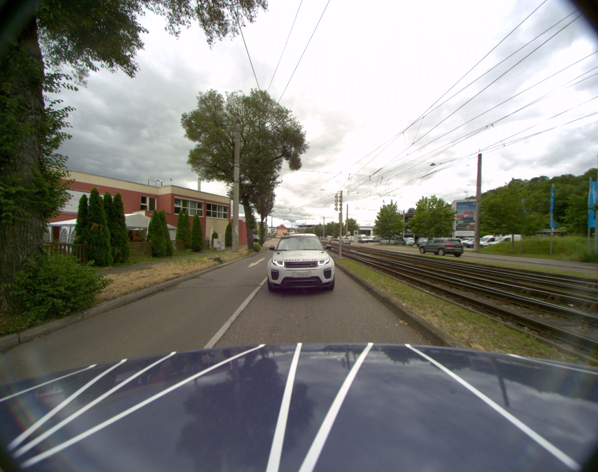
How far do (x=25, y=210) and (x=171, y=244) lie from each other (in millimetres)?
11714

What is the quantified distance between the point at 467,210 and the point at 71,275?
66.3m

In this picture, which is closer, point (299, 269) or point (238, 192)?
point (299, 269)

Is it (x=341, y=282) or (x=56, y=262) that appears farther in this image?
(x=341, y=282)

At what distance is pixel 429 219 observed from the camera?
102ft

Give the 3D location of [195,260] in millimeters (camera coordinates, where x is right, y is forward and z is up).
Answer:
(-5625, 11242, -1174)

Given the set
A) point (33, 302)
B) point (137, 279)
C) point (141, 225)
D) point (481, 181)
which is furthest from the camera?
point (481, 181)

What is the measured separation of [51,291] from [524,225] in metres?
32.2

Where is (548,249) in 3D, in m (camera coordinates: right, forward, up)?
(25.02, 21.20, -1.11)

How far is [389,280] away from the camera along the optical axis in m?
7.61

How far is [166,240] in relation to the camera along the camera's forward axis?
558 inches

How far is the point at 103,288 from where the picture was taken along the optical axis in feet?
15.4

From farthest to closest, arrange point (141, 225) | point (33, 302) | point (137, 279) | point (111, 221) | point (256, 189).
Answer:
point (256, 189)
point (141, 225)
point (111, 221)
point (137, 279)
point (33, 302)

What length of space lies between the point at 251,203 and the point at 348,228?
5176cm

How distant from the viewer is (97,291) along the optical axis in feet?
15.1

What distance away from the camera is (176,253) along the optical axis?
51.2 ft

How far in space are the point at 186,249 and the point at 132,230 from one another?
3.78 m

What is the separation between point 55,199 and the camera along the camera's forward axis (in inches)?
150

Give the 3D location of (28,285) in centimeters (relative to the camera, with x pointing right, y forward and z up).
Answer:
(-464, 359, -80)

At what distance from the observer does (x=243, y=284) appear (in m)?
7.67

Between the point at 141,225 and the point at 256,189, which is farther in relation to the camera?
the point at 256,189

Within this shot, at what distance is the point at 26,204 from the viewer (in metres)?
3.63

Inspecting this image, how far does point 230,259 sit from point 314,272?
1033cm
